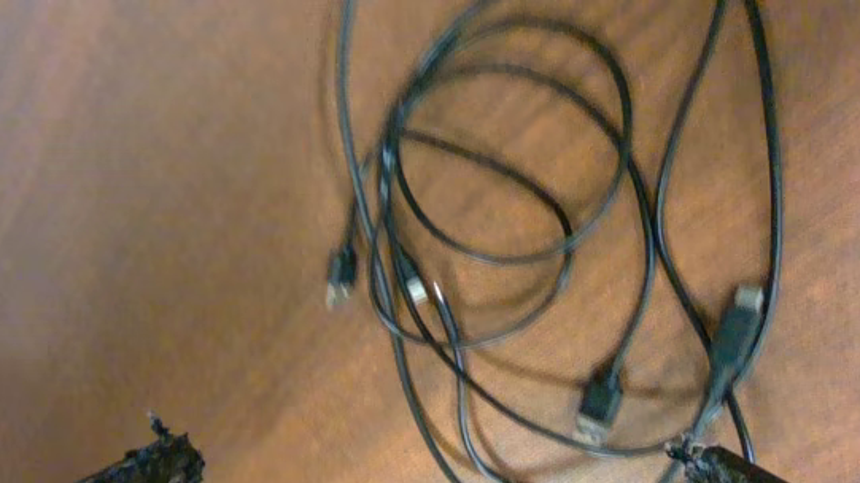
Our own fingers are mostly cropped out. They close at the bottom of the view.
[request] Distance the end effector must still advance to draw level with the plug at 601,394? Use a full sentence.
[reply] For the fingertips to be even with the plug at 601,394, the arm must advance 10.0 centimetres.
[request] What lateral offset do the fingertips have to make up to be aligned with the plug at 601,394? Use a full sentence.
[reply] The lateral offset of the plug at 601,394 from the gripper fingertips is 6.1 centimetres to the right.
